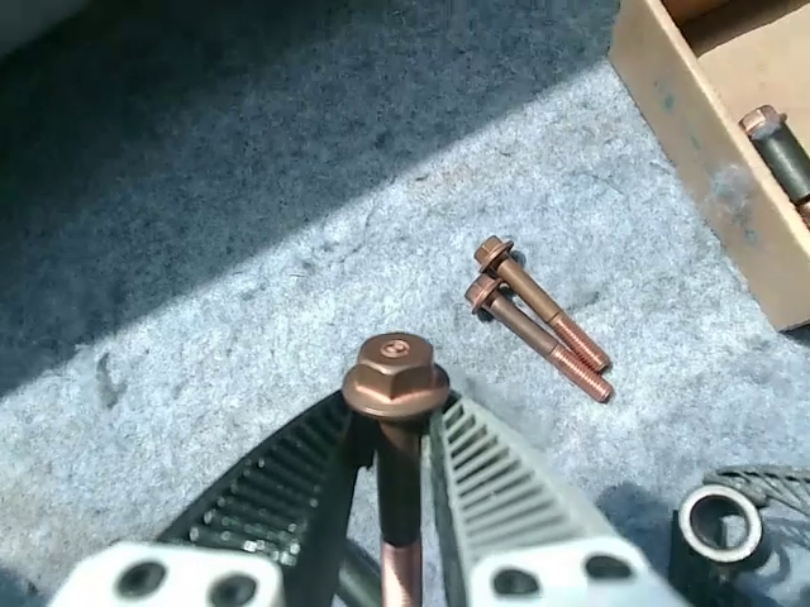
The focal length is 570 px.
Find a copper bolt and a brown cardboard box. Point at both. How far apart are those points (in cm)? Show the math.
Copper bolt: at (494, 256), depth ≈ 25.2 cm
Brown cardboard box: at (722, 60), depth ≈ 27.1 cm
Offset across the image ≈ 14.6 cm
Depth offset = 27.1 - 25.2 = 1.9 cm
Total distance = sqrt(offset across the image^2 + depth offset^2) = sqrt(14.6^2 + 1.9^2) = 14.7 cm
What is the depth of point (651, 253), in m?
0.26
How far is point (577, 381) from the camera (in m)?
0.25
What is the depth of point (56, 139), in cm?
32.7
